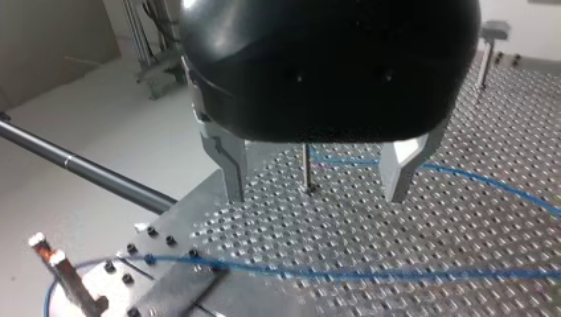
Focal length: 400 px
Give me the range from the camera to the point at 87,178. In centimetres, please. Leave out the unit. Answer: 62.8
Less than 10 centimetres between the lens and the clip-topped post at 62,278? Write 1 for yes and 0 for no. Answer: 0
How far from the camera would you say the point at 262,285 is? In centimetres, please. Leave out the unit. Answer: 40.2
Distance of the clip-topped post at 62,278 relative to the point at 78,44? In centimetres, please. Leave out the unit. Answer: 270.8
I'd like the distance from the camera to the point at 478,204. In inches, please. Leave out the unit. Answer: 18.4
